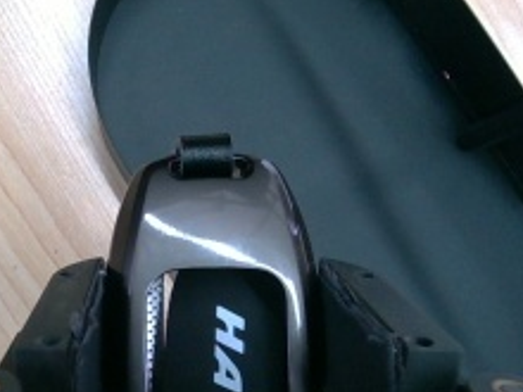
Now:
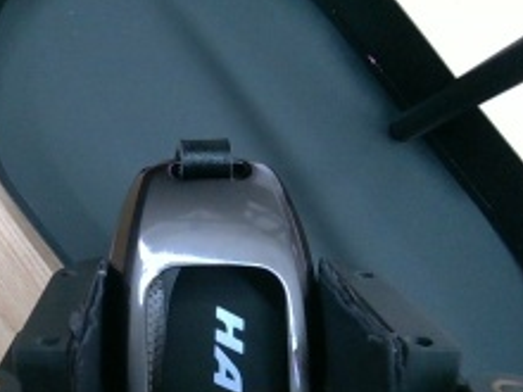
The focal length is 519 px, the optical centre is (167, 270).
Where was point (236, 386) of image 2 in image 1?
moved
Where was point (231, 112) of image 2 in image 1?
[316, 113]
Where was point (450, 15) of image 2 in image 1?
[520, 40]
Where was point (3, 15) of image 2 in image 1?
[118, 8]
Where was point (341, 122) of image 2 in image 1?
[414, 129]
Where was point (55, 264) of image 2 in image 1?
hidden
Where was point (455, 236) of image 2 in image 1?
[510, 242]
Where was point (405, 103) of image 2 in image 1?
[475, 116]
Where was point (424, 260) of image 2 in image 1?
[480, 261]
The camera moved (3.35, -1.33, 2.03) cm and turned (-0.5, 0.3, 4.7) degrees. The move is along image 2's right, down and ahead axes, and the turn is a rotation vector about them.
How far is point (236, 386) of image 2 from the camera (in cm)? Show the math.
In image 1: it moved, so can't triangulate
Depth ≈ 7.9 cm
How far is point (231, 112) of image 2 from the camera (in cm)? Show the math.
In image 1: (316, 113)
Lens distortion: small
Corrected for the turn = (316, 113) rotated by (0.5, -0.3, -4.7) degrees = (300, 97)
Shift in x = 300 - 231 = 69 px
Pixels from centre = 300 - 167 = 133 px
Depth = (focal length * move right - pixels from centre * move ahead) / shift = (519 * 3.35 - 133 * 2.03) / 69 = (1738.65 - 269.99) / 69 = 1468.66 / 69 = 21.3 cm
